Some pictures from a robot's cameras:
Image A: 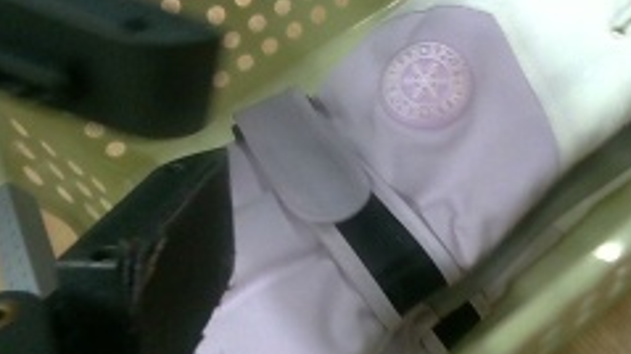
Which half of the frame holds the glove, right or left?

right

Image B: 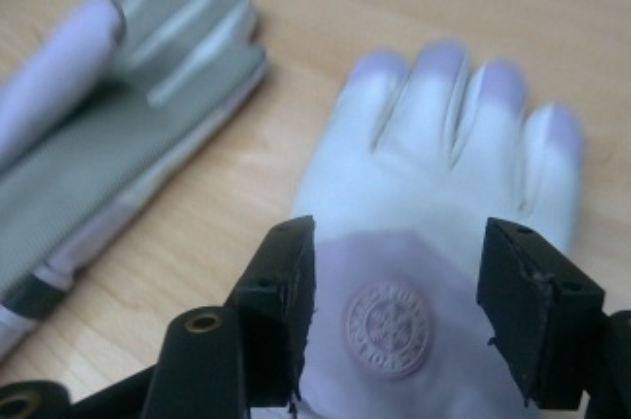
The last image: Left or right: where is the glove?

left

